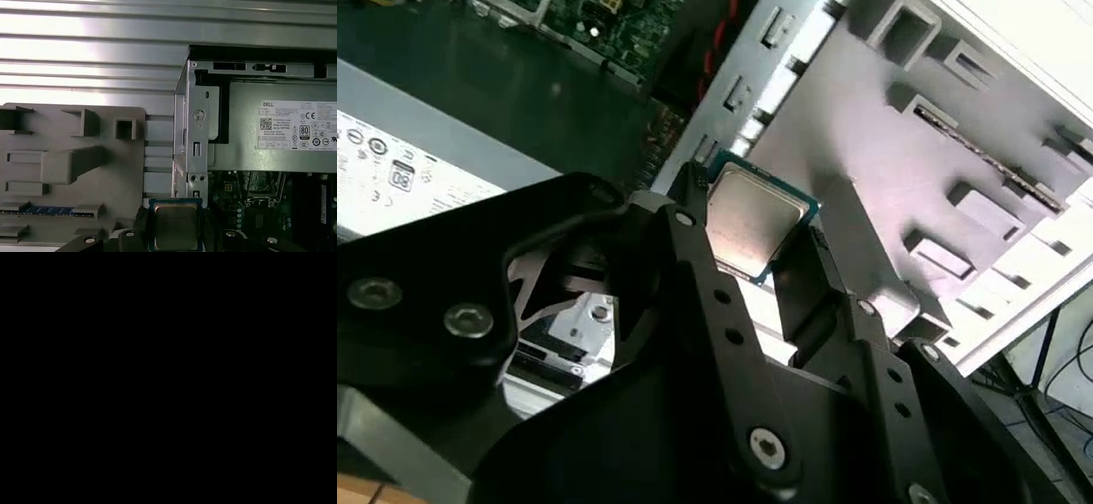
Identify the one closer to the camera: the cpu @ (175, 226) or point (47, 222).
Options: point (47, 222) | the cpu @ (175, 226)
the cpu @ (175, 226)
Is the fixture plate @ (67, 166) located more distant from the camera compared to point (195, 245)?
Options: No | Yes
Yes
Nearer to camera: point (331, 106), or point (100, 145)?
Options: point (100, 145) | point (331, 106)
point (331, 106)
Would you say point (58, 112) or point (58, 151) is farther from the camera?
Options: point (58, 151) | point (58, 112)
point (58, 112)
